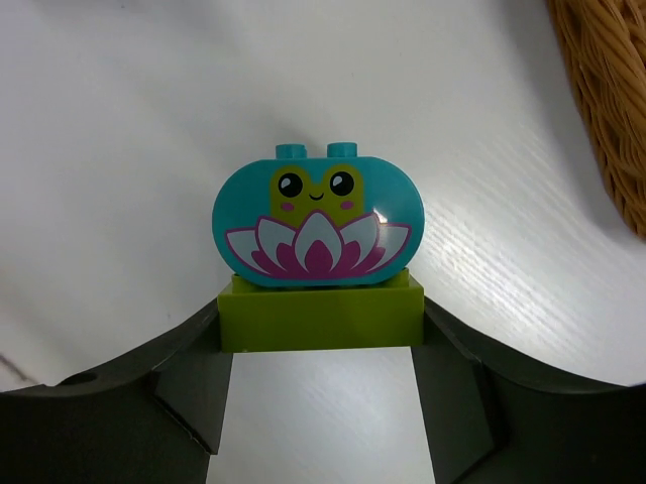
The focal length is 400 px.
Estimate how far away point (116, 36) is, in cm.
23.8
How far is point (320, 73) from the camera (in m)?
0.228
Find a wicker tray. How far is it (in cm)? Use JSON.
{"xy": [602, 32], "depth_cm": 16.2}
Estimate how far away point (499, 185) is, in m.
0.224
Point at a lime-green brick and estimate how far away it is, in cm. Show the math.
Location: (375, 317)
Endpoints: (220, 314), (423, 307)
Size in pixels = sqrt((423 - 220)^2 + (314 - 307)^2) = 203 px
True size ≈ 6.3 cm
Depth = focal length * true size / size in pixels = 400 * 6.3 / 203 = 12.4 cm
